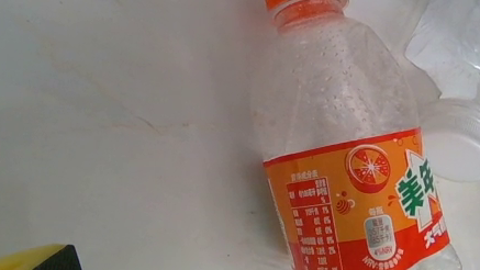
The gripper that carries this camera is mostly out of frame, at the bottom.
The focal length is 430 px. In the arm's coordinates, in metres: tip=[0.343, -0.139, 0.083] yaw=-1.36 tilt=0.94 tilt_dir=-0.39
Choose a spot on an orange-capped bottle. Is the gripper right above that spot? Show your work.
Orange-capped bottle: pixel (347, 172)
Spot straight below the gripper: (175, 253)
Offset right in the image ~ 0.033 m
Offset up in the image ~ 0.024 m
Image right, in the arm's axes = (cos(yaw), sin(yaw)) = (cos(-1.36), sin(-1.36)) = (0.209, -0.978)
Image up, in the arm's axes = (-sin(yaw), cos(yaw)) = (0.978, 0.209)
Move = offset right * image right + offset up * image up = 0.033 * (0.209, -0.978) + 0.024 * (0.978, 0.209) = (0.030, -0.027) m
Target = tip + move = (0.343, -0.139) + (0.030, -0.027) = (0.373, -0.166) m
Length of the move = sqrt(0.030**2 + (-0.027)**2) = 0.040 m
Lined up (within 0.02 m)? 0.040 >= 0.02, so no
